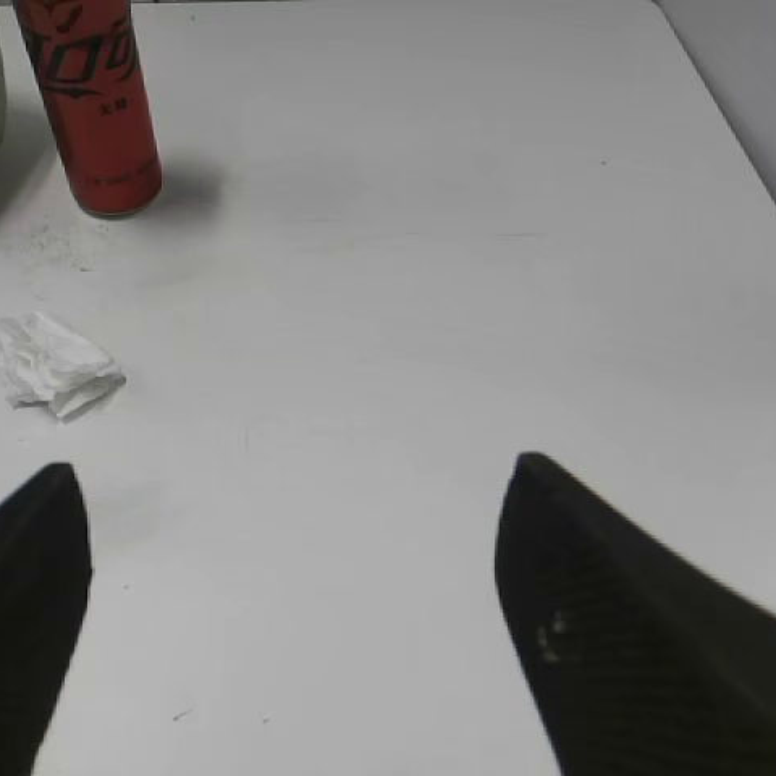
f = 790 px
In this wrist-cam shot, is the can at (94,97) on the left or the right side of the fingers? left
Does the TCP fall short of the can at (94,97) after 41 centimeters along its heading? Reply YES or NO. NO
